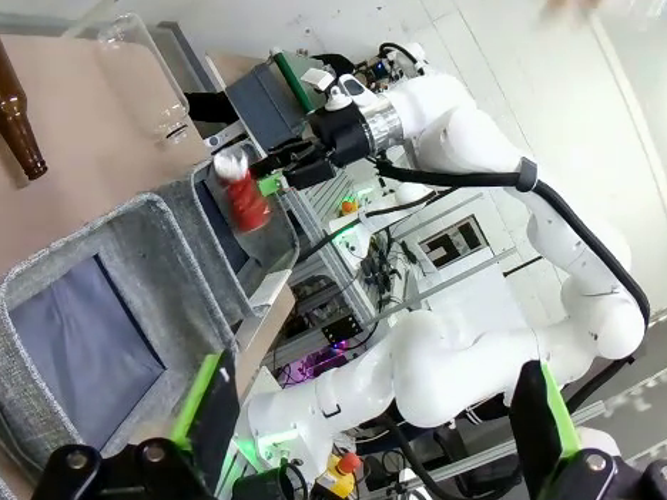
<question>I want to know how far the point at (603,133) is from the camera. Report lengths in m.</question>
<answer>~2.694 m</answer>
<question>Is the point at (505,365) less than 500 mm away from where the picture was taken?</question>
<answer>no</answer>
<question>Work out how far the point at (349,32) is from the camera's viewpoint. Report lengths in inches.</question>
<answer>~107.2 in</answer>
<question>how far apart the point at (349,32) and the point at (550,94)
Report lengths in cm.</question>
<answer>~119.6 cm</answer>
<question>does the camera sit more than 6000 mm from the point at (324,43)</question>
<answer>no</answer>
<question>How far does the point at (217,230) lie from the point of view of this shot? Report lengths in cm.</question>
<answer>~86.9 cm</answer>
